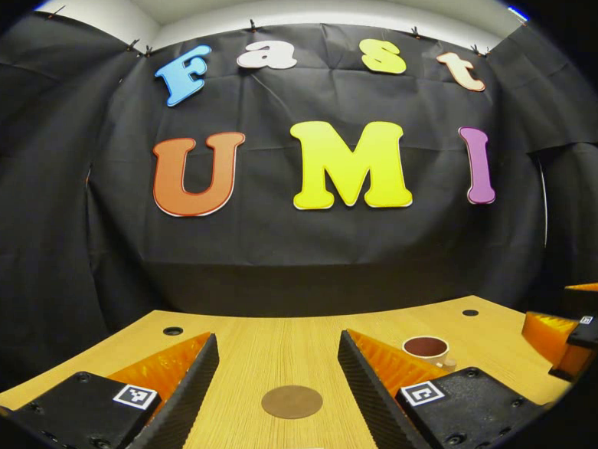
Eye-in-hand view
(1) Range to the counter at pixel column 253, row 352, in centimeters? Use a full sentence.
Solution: The distance between the lens and the counter at pixel column 253, row 352 is 42.2 cm.
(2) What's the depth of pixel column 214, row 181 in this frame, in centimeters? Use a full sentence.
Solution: Along the camera's viewing axis, pixel column 214, row 181 is 64.0 cm out.
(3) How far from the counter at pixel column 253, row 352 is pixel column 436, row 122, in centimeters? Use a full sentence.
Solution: Taking depth into account, pixel column 436, row 122 and the counter at pixel column 253, row 352 are 94.1 cm apart.
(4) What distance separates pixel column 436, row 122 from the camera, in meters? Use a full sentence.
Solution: Relative to the camera, pixel column 436, row 122 sits at a depth of 0.691 m.
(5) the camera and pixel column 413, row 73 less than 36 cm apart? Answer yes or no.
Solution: No.
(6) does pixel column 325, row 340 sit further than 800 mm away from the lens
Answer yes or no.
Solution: No.
